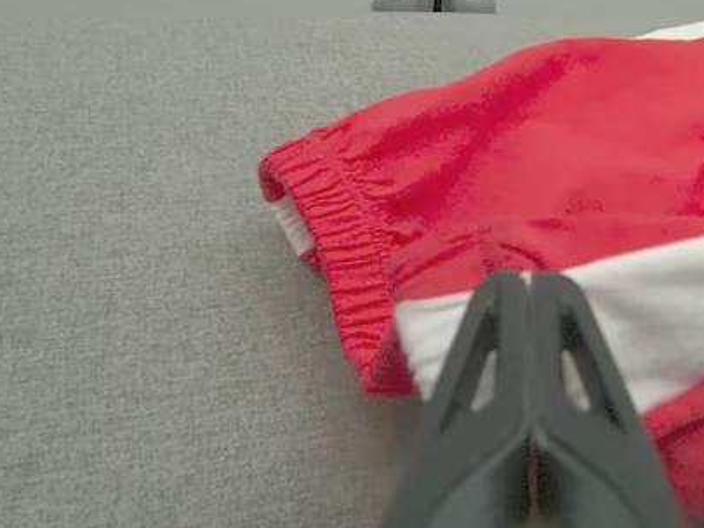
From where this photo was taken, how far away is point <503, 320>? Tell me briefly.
Approximately 9.4 cm.

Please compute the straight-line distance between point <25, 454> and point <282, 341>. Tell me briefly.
About 6.6 cm.

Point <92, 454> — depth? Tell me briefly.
It's 22.1 cm away.

